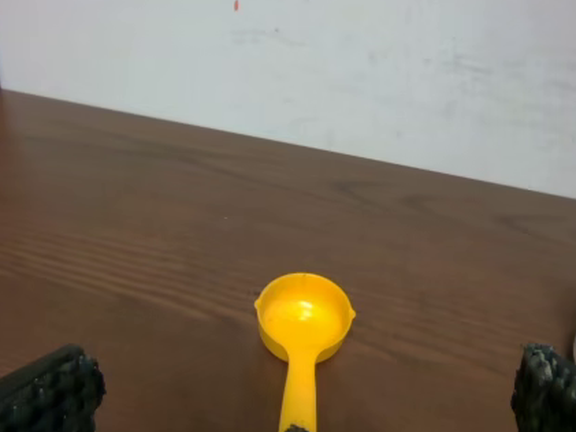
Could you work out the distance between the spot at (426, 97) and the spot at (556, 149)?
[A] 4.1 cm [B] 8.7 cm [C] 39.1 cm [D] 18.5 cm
D
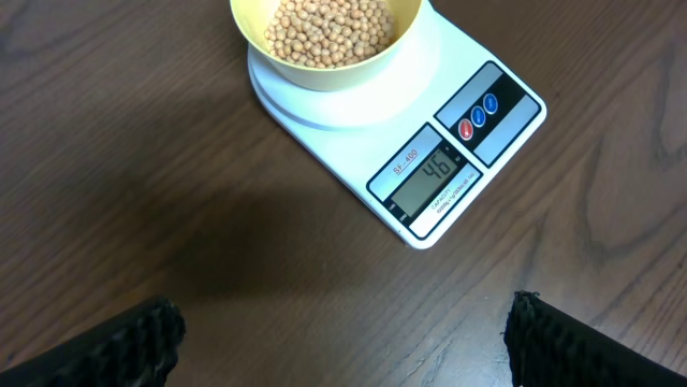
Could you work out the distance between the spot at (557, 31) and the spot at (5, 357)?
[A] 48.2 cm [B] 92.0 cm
A
